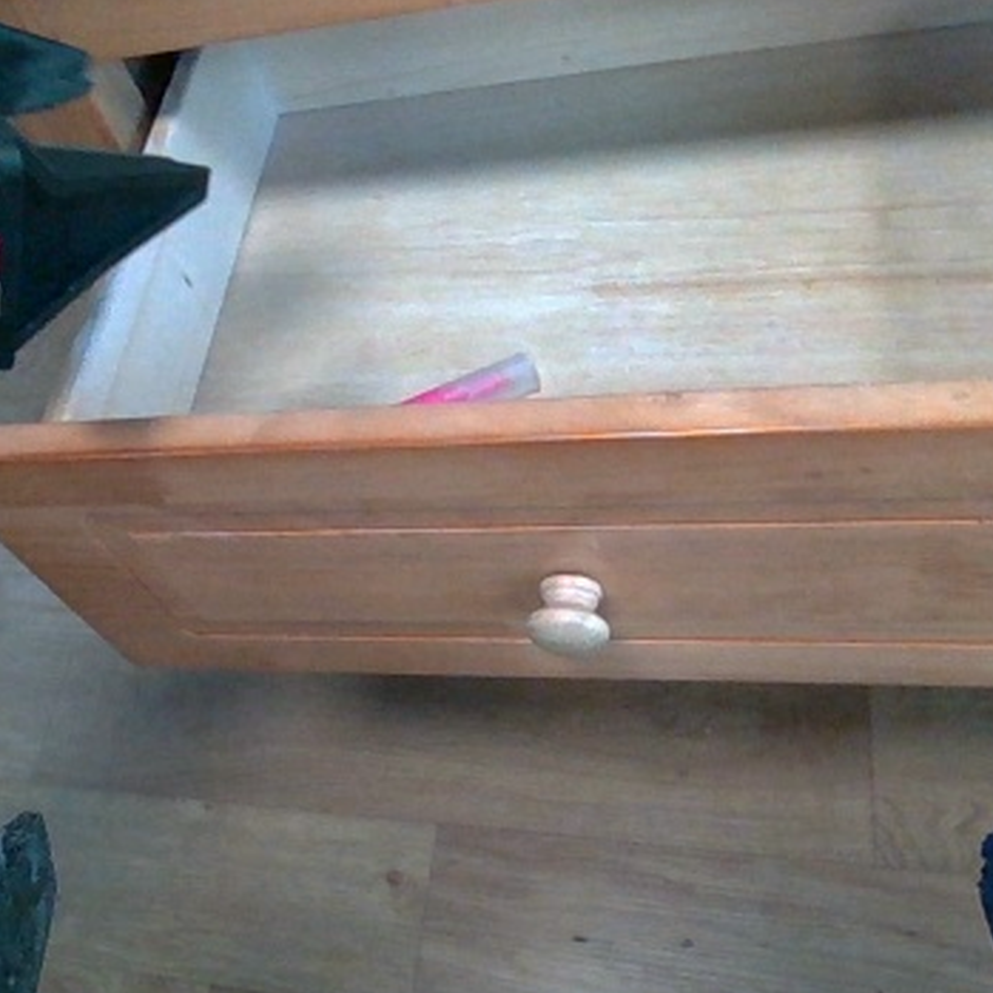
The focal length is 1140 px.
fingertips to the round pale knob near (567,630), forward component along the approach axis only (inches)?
8.2 in
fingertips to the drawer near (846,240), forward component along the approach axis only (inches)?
14.0 in
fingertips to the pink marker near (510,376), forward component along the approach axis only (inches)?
13.0 in
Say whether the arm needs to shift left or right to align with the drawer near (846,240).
Right
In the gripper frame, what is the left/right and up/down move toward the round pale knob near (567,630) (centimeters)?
Right by 4.0 cm, down by 10.9 cm
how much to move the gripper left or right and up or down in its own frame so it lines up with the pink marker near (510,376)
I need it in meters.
Right by 0.031 m, down by 0.073 m
